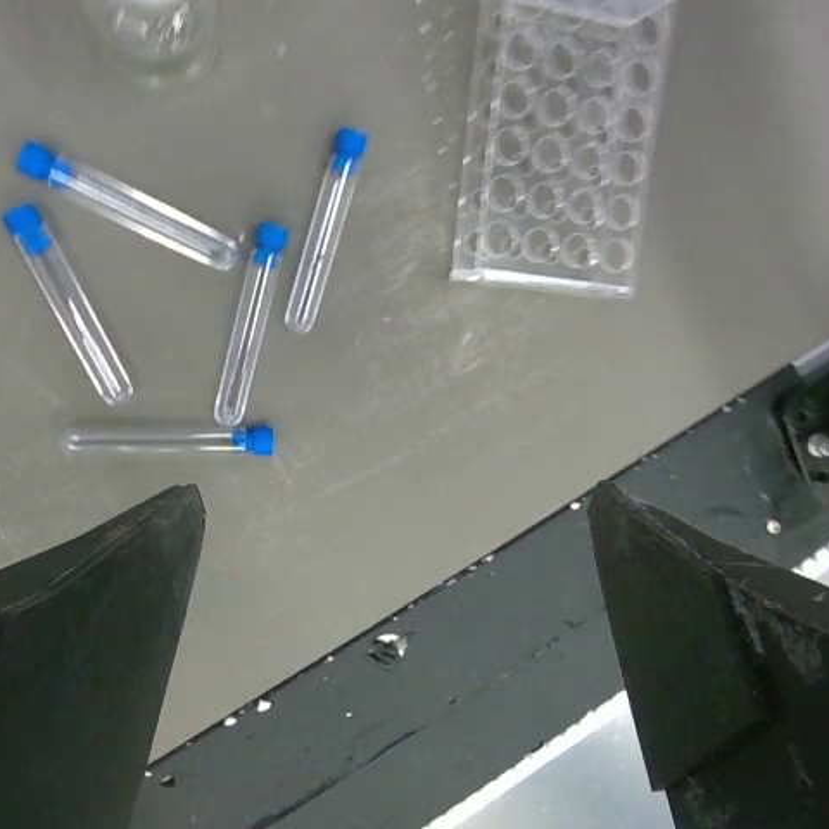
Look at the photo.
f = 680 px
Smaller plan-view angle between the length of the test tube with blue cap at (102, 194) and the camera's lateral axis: 27°
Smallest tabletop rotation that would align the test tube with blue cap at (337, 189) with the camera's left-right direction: 73°
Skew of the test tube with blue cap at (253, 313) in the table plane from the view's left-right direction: 75°
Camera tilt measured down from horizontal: 70°
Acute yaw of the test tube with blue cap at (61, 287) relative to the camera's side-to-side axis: 67°
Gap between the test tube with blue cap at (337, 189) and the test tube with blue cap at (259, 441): 43 millimetres
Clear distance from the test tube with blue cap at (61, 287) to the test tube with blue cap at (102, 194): 9 millimetres
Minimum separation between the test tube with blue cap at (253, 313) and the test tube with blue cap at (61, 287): 34 millimetres
